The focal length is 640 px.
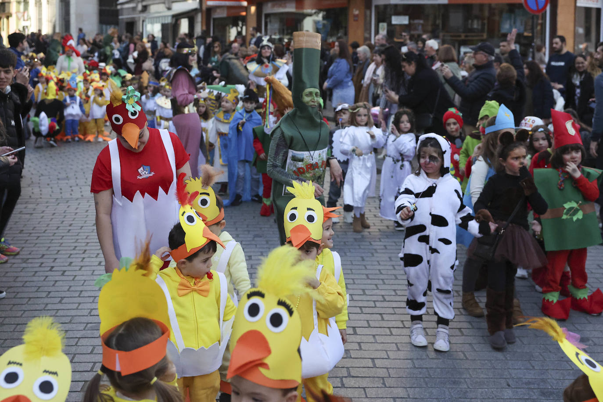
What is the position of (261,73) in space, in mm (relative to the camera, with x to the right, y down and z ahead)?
(-760, -2404, 12164)

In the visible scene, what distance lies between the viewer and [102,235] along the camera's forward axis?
4.04 meters

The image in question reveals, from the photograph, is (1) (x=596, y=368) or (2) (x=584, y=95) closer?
(1) (x=596, y=368)

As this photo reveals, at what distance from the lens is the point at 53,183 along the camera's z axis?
1136cm

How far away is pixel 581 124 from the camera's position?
966 cm

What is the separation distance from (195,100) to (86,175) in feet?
9.70

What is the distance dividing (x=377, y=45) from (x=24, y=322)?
10.5 meters

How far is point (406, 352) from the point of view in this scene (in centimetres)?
512

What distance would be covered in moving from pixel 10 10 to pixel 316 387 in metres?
55.2

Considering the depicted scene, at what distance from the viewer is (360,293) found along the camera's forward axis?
20.9 feet

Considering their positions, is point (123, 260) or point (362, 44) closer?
point (123, 260)

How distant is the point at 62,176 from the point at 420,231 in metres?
8.75

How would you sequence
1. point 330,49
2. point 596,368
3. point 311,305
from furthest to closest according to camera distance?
point 330,49 > point 311,305 > point 596,368

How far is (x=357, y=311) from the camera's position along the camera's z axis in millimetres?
5918

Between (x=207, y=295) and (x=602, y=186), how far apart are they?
6.86 m

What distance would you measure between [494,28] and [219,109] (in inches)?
580

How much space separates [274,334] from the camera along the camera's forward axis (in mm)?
2219

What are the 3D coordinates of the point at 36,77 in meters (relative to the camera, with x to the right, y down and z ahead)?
(-6.84, -3.19, 16.61)

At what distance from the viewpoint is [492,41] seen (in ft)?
72.5

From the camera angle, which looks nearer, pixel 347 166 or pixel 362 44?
pixel 347 166

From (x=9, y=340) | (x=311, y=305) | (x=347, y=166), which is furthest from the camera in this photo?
(x=347, y=166)

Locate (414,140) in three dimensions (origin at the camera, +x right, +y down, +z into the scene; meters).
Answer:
(1.47, -0.79, 8.39)

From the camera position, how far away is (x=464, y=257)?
7.54m
